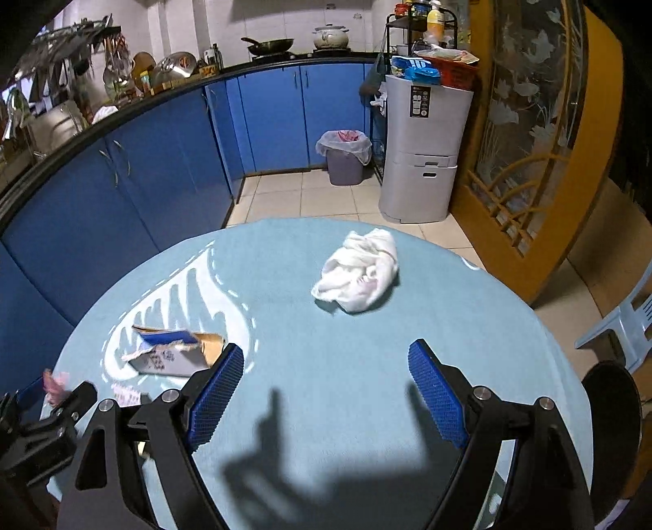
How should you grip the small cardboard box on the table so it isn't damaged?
Gently, without crushing its sides.
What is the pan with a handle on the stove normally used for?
Frying or cooking food.
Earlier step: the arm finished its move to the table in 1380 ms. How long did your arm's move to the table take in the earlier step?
The move took 1380 ms.
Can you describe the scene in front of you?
I'm above a round table with a light blue cover, which has a crumpled white cloth-like item and a small open box on it. Behind it is a kitchen with dark counters, a stove and a tall pale appliance. A wooden door with patterned glass stands open on the right.
Looking at the crumpled white tissue at (361,271), how wide is it?
about 5.1 centimetres
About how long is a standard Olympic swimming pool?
An Olympic swimming pool is 50 metres long.
